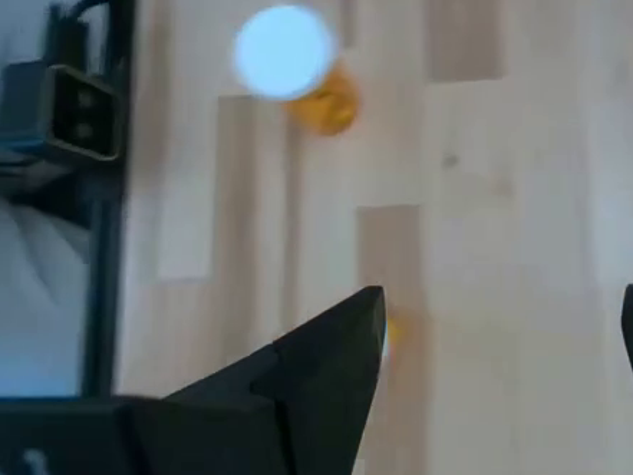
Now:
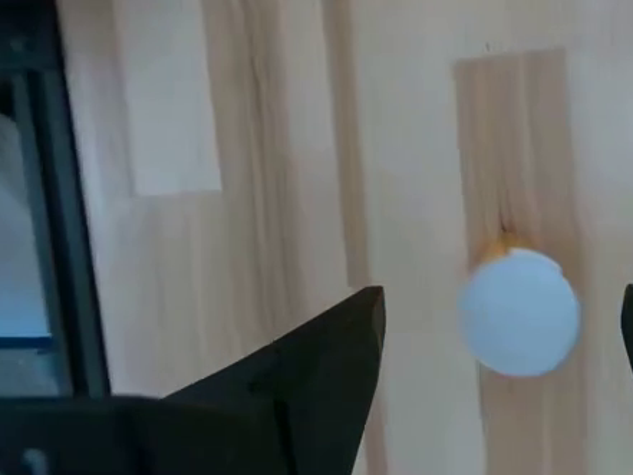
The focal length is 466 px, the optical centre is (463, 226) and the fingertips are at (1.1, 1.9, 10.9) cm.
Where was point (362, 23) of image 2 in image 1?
[307, 182]
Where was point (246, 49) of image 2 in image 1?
[237, 192]
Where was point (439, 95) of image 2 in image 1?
[347, 226]
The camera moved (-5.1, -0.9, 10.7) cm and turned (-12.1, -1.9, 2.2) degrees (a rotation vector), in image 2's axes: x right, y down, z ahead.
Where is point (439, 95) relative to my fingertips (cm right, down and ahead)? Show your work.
Same point in image 1: (347, 226)
Lens distortion: small
Without the rotation = (347, 226) rotated by (12.1, 1.9, -2.2) degrees = (359, 131)
Parallax in x = 359 - 439 = -80 px
Pixels from centre = 359 - 463 = -104 px
Depth = (focal length * move right - pixels from centre * move ahead) / parallax = (466 * (-5.1) - (-104) * 10.7) / (-80) = (-2376.6 - (-1112.8)) / (-80) = -1263.8 / (-80) = 15.8 cm
Right of the camera = (x - centre x) * depth / focal length = (439 - 463) * 15.8 / 466 = -0.8 cm
Down from the camera = (y - centre y) * depth / focal length = (95 - 226) * 15.8 / 466 = -4.4 cm
Offset = (right, down, depth) - fingertips = (-0.8, -4.4, 15.8) - (1.1, 1.9, 10.9) = (-1.9, -6.3, 4.9) cm
Between the fingers? no
